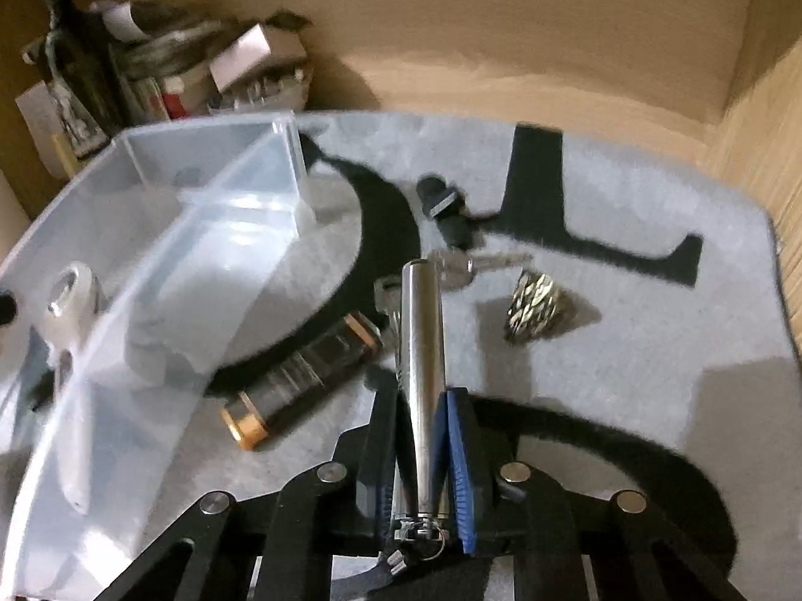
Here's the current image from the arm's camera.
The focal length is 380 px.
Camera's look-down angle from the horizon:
52°
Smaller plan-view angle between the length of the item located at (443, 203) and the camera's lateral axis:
70°
